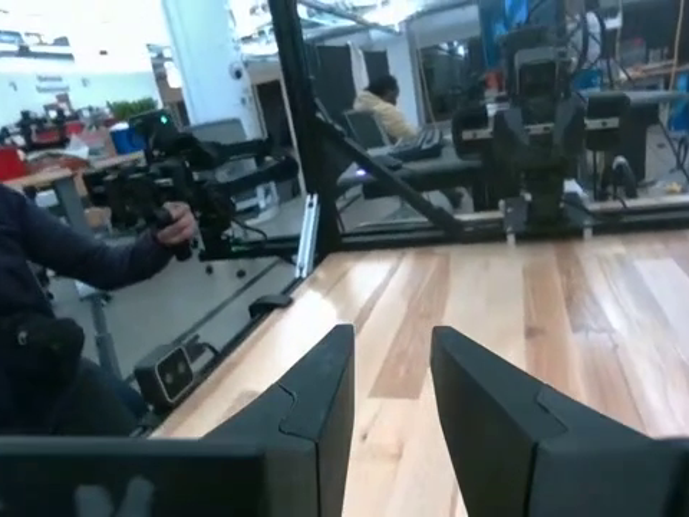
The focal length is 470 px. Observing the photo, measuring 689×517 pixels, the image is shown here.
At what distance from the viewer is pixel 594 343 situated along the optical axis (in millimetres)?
430

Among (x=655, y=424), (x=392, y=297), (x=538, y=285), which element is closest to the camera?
(x=655, y=424)

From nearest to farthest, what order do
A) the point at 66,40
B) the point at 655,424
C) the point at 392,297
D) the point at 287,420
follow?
1. the point at 287,420
2. the point at 655,424
3. the point at 392,297
4. the point at 66,40

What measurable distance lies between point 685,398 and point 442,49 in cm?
397.2

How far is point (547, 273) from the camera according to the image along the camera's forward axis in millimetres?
591

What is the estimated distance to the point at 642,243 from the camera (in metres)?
0.630

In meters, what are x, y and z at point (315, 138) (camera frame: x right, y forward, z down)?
(-0.049, 0.774, -0.198)

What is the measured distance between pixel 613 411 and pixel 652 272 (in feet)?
0.905

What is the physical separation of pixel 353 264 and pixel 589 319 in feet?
1.214

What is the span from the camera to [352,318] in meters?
0.574

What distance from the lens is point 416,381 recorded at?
1.390 feet

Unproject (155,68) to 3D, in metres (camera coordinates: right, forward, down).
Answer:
(-1.787, 4.416, -1.801)

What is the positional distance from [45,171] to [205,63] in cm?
148.7

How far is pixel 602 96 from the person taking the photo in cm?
51.5

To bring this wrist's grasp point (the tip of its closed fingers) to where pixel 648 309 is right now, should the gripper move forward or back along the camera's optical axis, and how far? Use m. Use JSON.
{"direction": "forward", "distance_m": 0.358}

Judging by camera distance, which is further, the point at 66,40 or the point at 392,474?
the point at 66,40

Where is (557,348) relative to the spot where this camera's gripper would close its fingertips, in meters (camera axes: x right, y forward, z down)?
(0.188, 0.324, 0.065)

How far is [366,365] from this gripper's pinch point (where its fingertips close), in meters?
0.367

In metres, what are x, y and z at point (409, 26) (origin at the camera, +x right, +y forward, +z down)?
(0.532, 3.785, -1.886)

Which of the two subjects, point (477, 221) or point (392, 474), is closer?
point (392, 474)

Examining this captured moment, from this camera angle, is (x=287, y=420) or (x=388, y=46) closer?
(x=287, y=420)

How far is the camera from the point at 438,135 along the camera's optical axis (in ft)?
4.453

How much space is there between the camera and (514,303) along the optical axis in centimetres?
53.1

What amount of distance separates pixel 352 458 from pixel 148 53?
4.862 m

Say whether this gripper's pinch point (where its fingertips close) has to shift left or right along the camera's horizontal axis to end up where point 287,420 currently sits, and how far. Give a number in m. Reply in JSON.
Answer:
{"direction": "left", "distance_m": 0.019}

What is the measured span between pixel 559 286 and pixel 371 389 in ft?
0.909

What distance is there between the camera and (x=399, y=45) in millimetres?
3817
